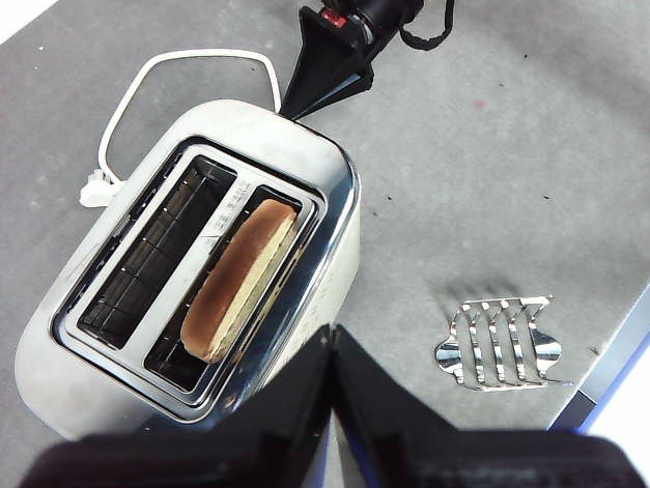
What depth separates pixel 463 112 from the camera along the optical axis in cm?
54.7

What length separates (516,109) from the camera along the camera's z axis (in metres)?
0.545

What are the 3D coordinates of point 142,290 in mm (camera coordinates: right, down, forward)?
(-138, 35, 359)

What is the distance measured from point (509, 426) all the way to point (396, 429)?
0.412 m

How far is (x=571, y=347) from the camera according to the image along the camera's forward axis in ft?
1.484

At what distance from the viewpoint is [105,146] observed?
0.556 m

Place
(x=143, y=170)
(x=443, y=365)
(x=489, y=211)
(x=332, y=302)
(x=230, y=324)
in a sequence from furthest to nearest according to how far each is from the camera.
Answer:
(x=489, y=211) > (x=443, y=365) > (x=332, y=302) > (x=143, y=170) > (x=230, y=324)

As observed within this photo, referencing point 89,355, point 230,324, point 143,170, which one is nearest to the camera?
point 230,324

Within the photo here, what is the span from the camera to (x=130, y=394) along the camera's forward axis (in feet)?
0.926

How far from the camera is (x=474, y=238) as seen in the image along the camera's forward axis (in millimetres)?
495

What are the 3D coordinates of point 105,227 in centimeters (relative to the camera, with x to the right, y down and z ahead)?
(-15.1, -1.1, 32.6)

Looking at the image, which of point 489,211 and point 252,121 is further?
point 489,211

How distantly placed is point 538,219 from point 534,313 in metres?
0.103

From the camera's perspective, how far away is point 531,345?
45.4 centimetres

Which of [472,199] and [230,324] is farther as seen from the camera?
[472,199]

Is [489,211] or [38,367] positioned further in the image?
[489,211]

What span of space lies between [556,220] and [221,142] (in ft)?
1.175

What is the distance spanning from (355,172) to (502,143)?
0.908ft

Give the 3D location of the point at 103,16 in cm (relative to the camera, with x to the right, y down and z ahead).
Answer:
(-29.3, -30.2, 63.0)

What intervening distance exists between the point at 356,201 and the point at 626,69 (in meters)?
0.444

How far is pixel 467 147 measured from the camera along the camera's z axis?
531 mm

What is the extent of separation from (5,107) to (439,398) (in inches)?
24.00

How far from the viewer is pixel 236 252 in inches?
11.07
